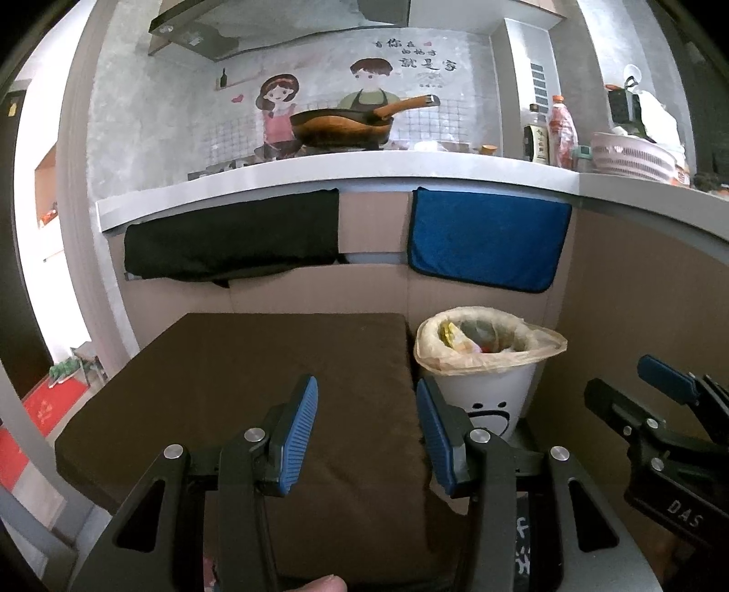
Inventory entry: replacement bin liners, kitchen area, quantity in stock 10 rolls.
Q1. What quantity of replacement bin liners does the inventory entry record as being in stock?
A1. 10 rolls

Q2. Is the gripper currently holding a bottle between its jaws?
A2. No, the jaws are empty.

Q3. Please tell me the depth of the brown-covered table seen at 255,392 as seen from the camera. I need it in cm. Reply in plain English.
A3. Around 39.1 cm.

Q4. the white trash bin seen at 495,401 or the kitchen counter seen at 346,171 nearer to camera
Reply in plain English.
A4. the white trash bin

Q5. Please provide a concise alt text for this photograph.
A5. A black gripper with blue finger pads faces a brown-covered table and a lined bin beneath a counter holding a frying pan.

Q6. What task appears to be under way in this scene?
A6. A hand-held gripper appears to be in use near a covered table and a waste bin, although no specific manipulation is evident.

